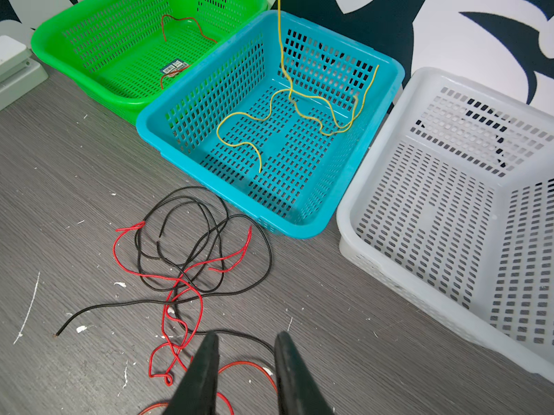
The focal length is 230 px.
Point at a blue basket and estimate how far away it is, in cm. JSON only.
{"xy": [289, 196], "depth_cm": 37.0}
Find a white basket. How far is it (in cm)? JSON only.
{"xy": [465, 221], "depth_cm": 36.4}
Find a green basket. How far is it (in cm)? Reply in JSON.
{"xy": [103, 42], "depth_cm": 44.3}
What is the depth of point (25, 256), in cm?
31.4
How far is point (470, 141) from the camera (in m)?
0.392
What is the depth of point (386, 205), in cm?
37.1
